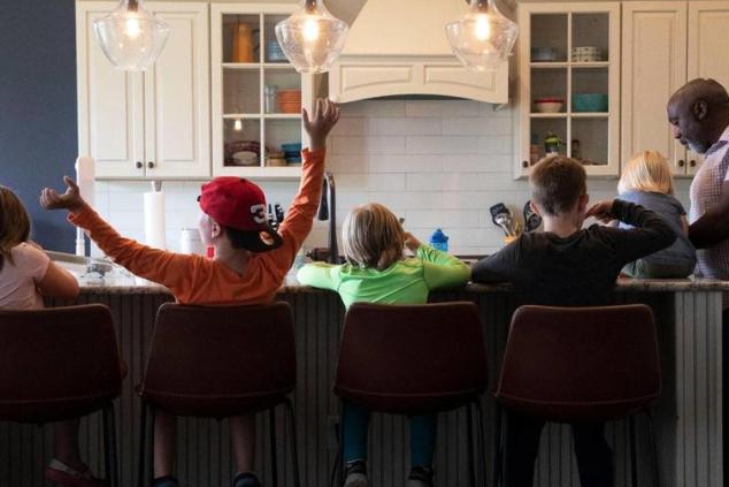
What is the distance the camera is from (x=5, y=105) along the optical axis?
17.2 feet

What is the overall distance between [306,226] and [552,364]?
842 millimetres

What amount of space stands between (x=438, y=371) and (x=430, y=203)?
2891mm

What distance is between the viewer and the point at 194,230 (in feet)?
11.8

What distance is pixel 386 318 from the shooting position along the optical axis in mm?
2466

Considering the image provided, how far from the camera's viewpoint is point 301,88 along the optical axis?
16.4 ft

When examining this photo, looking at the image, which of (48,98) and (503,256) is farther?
(48,98)

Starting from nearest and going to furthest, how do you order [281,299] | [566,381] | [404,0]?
[566,381] → [281,299] → [404,0]

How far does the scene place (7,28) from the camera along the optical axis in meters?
5.25

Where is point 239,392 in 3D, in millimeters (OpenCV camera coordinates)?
(-325, 387, 2493)

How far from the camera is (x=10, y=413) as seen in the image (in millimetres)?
2454

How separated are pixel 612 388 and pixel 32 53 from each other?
13.1 feet

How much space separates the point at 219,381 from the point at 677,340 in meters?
1.30

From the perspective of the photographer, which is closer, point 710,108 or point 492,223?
point 710,108

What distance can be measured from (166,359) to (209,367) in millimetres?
117

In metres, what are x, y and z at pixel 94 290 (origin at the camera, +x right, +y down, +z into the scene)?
(-0.77, 0.13, 2.74)

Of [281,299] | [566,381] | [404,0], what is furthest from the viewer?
[404,0]

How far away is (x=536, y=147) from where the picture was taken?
5.07m

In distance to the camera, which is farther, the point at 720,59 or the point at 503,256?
the point at 720,59

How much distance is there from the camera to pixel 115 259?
8.53ft

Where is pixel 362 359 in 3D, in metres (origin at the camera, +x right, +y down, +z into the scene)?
(0.00, 0.30, 2.50)

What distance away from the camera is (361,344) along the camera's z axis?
249 cm

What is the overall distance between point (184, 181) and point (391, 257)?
2.79 m
